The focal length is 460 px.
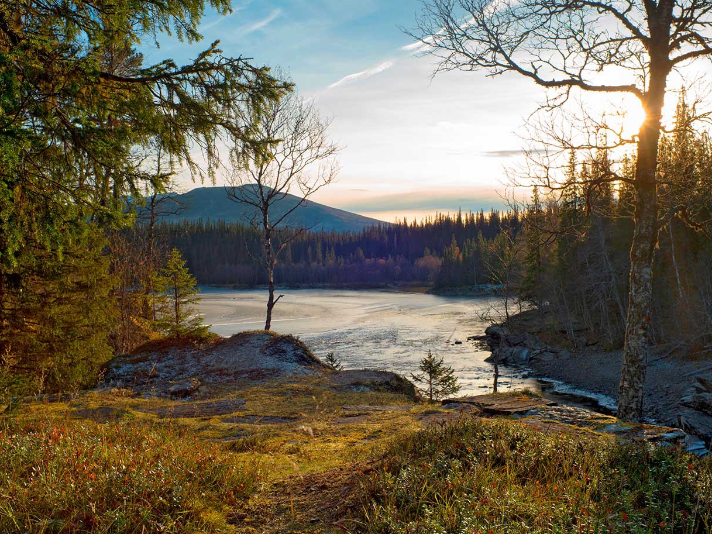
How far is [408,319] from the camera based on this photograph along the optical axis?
49.3 meters

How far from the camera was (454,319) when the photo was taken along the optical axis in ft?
167

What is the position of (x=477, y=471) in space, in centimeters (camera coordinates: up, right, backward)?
(-167, 100, -372)

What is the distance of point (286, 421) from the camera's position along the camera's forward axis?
8.35m

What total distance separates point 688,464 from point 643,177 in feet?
18.1

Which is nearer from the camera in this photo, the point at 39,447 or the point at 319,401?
the point at 39,447

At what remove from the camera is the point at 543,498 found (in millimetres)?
3419

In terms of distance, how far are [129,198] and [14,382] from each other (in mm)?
2742

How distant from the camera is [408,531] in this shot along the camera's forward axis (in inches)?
112

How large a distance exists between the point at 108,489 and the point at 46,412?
455 cm

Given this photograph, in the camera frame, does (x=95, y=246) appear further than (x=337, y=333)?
No

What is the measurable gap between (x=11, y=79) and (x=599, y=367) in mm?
33149

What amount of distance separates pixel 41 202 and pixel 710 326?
33.4 m

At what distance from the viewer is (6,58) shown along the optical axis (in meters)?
4.06

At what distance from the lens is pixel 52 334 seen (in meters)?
11.3

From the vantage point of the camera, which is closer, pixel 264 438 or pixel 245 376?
pixel 264 438

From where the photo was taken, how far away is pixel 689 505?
3.29 m

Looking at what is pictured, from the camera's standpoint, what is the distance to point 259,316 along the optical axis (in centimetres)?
5100

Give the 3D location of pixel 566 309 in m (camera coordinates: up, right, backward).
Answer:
(-3.58, 17.62, -37.83)

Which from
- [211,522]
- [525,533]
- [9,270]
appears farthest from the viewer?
[9,270]

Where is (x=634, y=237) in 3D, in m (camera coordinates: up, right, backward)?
(0.54, 5.00, -8.06)

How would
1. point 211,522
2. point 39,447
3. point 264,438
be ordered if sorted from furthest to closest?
1. point 264,438
2. point 39,447
3. point 211,522

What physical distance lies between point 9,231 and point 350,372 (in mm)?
10741
